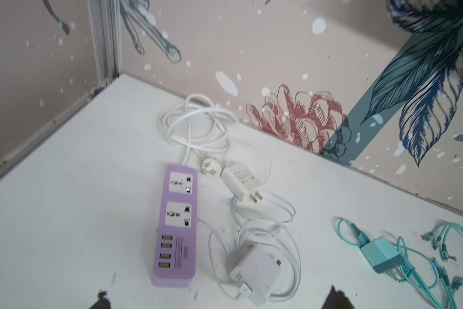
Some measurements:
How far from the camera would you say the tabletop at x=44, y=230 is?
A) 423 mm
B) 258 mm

B)

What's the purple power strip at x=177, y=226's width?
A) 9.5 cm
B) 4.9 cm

B)

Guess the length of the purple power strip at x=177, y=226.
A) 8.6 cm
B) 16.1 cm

B)

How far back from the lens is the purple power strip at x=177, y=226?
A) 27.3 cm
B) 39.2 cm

A)

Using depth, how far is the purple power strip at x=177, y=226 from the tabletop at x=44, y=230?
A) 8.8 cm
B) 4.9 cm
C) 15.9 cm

C)

